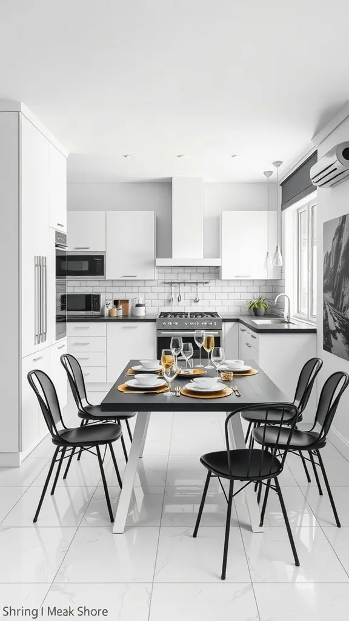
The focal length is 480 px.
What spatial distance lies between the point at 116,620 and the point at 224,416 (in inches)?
125

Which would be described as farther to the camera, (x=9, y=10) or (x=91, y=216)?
(x=91, y=216)

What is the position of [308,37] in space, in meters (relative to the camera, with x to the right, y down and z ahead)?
(0.74, -1.52, 2.69)

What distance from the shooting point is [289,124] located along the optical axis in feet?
13.5

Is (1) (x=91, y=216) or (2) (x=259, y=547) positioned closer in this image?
(2) (x=259, y=547)

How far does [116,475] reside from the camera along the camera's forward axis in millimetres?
3504

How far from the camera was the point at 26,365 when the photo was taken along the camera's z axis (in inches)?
147

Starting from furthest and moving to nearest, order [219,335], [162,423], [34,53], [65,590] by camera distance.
[219,335] > [162,423] > [34,53] > [65,590]

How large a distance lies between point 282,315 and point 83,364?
8.51ft

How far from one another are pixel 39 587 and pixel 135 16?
9.18 ft

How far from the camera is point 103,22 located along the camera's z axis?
2.55m

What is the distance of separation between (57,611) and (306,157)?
178 inches

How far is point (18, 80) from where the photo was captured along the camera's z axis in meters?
3.27

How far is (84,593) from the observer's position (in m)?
2.12

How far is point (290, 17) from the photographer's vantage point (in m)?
2.50

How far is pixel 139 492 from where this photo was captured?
3.19 m

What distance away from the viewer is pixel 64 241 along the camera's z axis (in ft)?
15.9

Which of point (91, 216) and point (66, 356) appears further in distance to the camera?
point (91, 216)

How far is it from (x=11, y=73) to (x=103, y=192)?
133 inches

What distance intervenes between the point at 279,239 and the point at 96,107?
325 cm

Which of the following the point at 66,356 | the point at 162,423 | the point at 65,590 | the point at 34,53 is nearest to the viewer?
the point at 65,590

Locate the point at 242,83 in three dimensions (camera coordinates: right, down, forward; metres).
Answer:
(0.46, -1.55, 3.31)

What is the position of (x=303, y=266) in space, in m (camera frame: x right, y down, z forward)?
(1.56, -0.53, 5.86)
